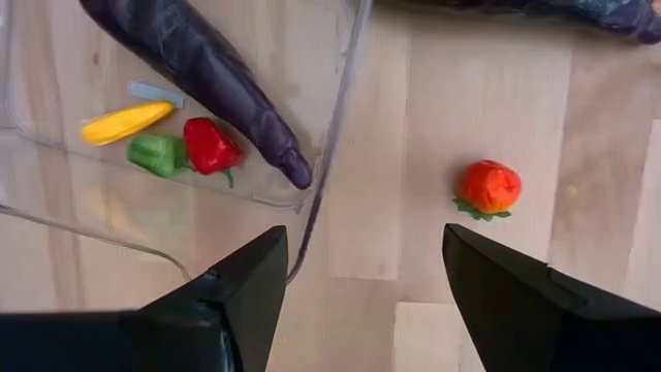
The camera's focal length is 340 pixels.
<question>Roughly where is the small red pepper relative to the camera, in cm? Use x forward, y right, z up for the axes and give x, y, z.</question>
<answer>(20.8, -7.4, 2.4)</answer>
<question>What are the coordinates, in cm, of the eggplant in a camera-centered frame with axes x forward, y right, z up?</question>
<answer>(18.4, -7.0, 6.5)</answer>
